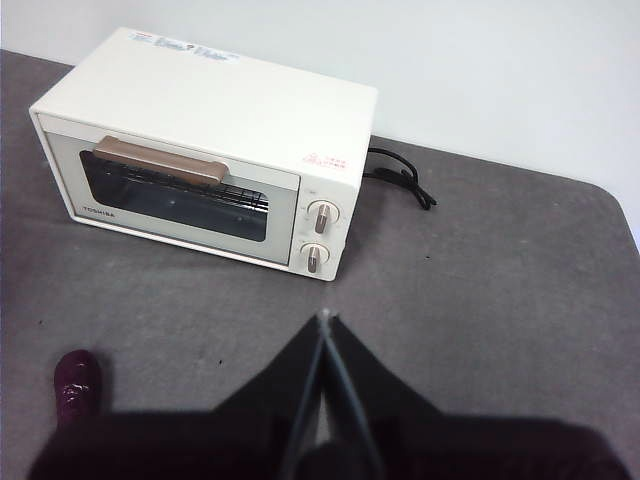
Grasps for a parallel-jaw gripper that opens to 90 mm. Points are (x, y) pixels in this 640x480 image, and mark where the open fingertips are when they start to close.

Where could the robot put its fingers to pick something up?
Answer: [[47, 398], [112, 383]]

